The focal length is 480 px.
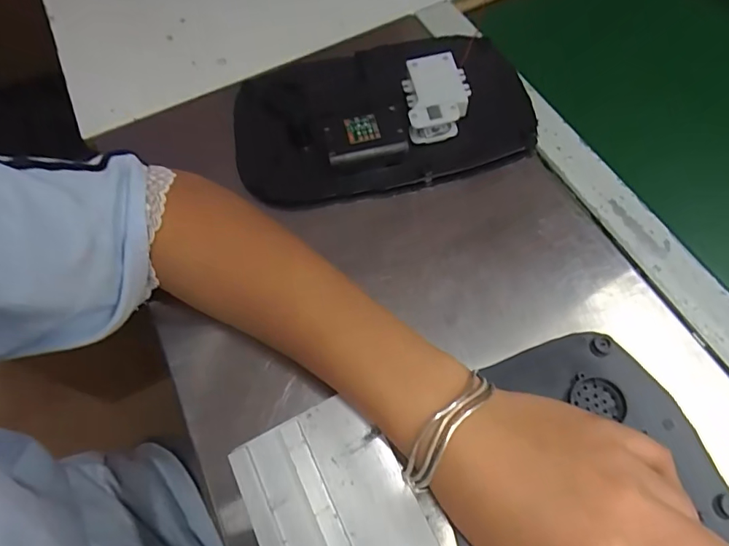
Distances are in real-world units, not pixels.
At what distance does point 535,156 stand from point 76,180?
0.299 meters

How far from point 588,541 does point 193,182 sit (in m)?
0.278

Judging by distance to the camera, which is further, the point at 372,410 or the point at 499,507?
the point at 372,410

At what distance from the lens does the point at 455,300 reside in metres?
0.307

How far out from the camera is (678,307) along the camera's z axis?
294 millimetres

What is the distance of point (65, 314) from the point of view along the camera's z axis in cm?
26.3

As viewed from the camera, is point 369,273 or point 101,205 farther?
point 369,273

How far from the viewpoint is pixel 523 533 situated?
18.5cm

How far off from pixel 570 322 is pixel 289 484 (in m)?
0.186

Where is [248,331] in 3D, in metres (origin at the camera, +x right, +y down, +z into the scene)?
(-0.068, 0.035, 0.291)

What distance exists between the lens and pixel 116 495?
39.1 cm

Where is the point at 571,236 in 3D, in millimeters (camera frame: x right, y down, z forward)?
(144, -26, 326)

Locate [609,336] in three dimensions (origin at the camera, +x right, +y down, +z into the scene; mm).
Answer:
(147, 38, 279)

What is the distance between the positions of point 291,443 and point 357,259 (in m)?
0.125

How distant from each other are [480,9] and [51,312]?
17.71 inches

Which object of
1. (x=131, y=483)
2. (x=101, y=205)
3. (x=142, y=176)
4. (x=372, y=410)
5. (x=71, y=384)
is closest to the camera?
(x=372, y=410)

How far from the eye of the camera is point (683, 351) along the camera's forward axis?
279 millimetres

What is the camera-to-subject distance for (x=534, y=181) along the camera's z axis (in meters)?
0.350

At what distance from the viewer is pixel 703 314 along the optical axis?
0.290 meters

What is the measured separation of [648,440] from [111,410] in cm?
110.1

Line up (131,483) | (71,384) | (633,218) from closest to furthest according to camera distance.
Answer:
(633,218), (131,483), (71,384)

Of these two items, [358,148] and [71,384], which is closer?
[358,148]

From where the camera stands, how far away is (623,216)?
328mm
